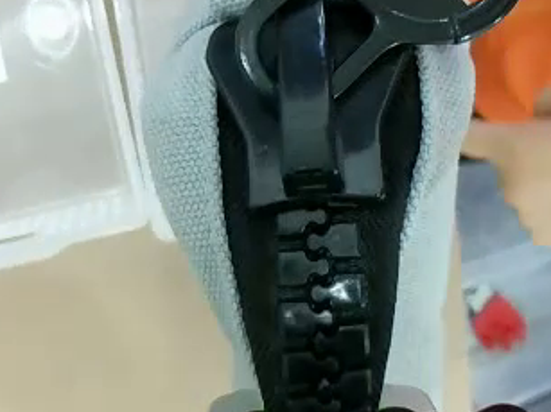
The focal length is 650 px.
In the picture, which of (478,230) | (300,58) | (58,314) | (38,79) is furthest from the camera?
(478,230)

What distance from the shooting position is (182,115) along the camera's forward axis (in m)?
0.11

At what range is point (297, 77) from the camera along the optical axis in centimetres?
9.7

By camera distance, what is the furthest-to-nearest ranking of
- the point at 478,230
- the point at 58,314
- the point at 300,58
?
the point at 478,230 > the point at 58,314 > the point at 300,58

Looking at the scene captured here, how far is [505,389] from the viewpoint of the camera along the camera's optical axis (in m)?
1.63

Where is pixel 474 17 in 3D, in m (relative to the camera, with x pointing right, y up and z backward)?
(0.034, 0.033, -0.106)

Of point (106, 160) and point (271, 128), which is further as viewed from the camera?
point (106, 160)

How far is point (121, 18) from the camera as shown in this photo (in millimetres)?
401

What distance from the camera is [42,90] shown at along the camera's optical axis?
0.47m

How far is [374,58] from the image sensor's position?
0.10 m

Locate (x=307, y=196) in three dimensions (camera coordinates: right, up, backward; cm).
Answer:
(0.5, 0.1, -9.8)

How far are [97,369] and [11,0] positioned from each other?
301 millimetres

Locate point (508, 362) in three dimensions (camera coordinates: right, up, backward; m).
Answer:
(0.623, -0.429, -1.648)

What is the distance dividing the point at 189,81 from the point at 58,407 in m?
0.48

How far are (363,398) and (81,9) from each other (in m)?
0.43

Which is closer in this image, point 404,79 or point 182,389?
point 404,79

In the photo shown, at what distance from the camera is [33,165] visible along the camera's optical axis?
47.4 cm

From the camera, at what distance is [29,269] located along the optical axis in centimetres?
49.1

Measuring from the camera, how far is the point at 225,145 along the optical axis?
10.4cm

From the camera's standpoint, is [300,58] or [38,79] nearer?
[300,58]

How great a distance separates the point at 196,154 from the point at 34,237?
0.36 m
